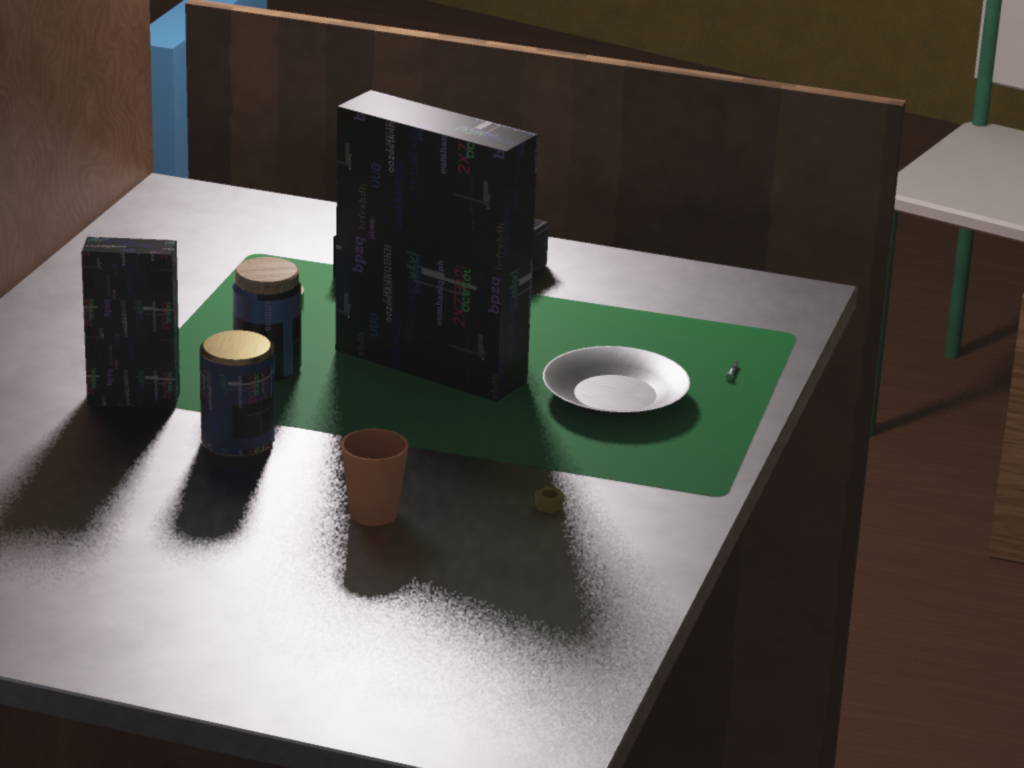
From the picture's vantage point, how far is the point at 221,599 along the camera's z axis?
2.476m

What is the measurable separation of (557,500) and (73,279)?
2.436 ft

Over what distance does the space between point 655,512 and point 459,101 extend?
87.7 centimetres

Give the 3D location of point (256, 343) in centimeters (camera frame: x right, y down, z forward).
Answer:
(-25.5, -4.0, 270.5)

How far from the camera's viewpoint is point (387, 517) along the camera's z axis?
2.608 metres

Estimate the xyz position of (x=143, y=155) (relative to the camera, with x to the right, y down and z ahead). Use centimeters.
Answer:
(-45.6, -28.3, 335.5)

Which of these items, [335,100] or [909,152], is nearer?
[335,100]

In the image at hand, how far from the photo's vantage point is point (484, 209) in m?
2.764

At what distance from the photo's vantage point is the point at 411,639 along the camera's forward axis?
2427mm

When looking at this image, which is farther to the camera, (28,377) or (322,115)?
(322,115)

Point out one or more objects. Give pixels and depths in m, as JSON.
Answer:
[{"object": "box", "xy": [434, 243], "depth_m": 2.816}]

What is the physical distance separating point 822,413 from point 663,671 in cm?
102.6

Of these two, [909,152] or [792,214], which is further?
[909,152]

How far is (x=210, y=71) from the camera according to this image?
3450 millimetres

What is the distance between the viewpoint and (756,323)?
10.003 ft

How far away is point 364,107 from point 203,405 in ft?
1.188

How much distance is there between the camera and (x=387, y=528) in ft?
8.543

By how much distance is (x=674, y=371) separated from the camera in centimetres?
288.9
